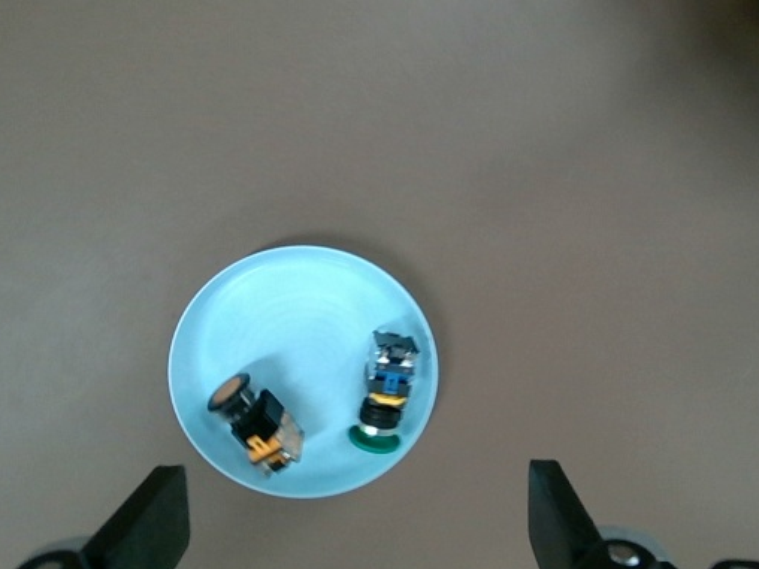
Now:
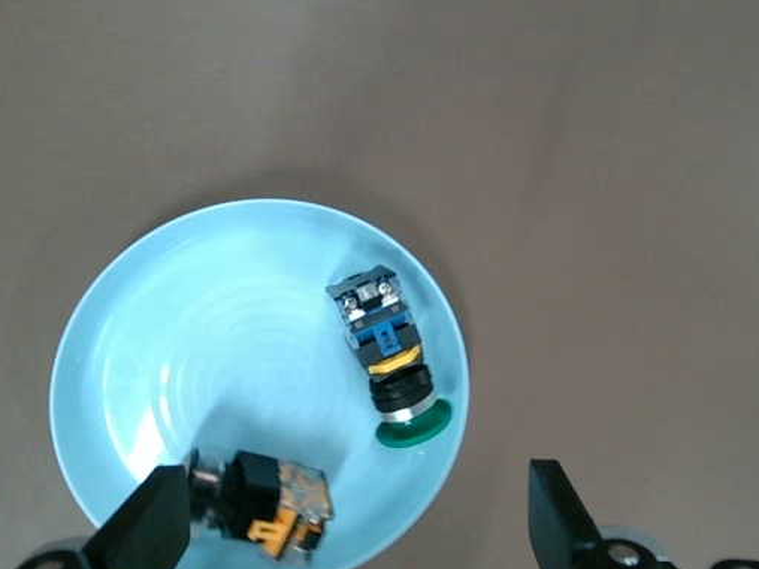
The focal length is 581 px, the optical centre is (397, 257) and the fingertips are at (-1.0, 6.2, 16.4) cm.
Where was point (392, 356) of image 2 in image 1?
[387, 395]
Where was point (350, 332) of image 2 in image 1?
[373, 367]
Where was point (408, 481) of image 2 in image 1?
[349, 468]
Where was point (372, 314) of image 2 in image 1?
[392, 365]
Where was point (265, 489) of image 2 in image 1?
[271, 421]
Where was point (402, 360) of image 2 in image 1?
[391, 401]
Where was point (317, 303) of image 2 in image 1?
[363, 335]
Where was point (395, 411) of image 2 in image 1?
[368, 425]
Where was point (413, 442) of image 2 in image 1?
[365, 448]
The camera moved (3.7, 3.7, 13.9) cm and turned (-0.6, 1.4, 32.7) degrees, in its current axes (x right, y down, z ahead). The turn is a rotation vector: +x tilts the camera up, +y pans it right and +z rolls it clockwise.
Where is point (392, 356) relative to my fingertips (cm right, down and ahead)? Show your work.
Same point in image 1: (387, 395)
Lens distortion: small
Corrected for the turn = (387, 395) rotated by (0.6, -1.4, -32.7) degrees = (448, 376)
Parallax in x = 448 - 392 = 56 px
Pixels from centre = 448 - 397 = 51 px
Depth = (focal length * move right - pixels from centre * move ahead) / parallax = (581 * 3.7 - 51 * 13.9) / 56 = (2149.7 - 708.9) / 56 = 1440.8 / 56 = 25.7 cm
Right of the camera = (x - centre x) * depth / focal length = (392 - 397) * 25.7 / 581 = -0.2 cm
Down from the camera = (y - centre y) * depth / focal length = (356 - 257) * 25.7 / 581 = 4.4 cm
Offset = (right, down, depth) - fingertips = (-0.2, 4.4, 25.7) - (-1.0, 6.2, 16.4) = (0.8, -1.8, 9.3) cm
Between the fingers? no
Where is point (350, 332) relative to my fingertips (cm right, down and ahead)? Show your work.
Same point in image 1: (373, 367)
Lens distortion: small
Corrected for the turn = (373, 367) rotated by (0.6, -1.4, -32.7) degrees = (421, 361)
Parallax in x = 421 - 350 = 71 px
Pixels from centre = 421 - 397 = 24 px
Depth = (focal length * move right - pixels from centre * move ahead) / parallax = (581 * 3.7 - 24 * 13.9) / 71 = (2149.7 - 333.6) / 71 = 1816.1 / 71 = 25.6 cm
Right of the camera = (x - centre x) * depth / focal length = (350 - 397) * 25.6 / 581 = -2.1 cm
Down from the camera = (y - centre y) * depth / focal length = (332 - 257) * 25.6 / 581 = 3.3 cm
Offset = (right, down, depth) - fingertips = (-2.1, 3.3, 25.6) - (-1.0, 6.2, 16.4) = (-1.1, -2.9, 9.2) cm
Between the fingers? no
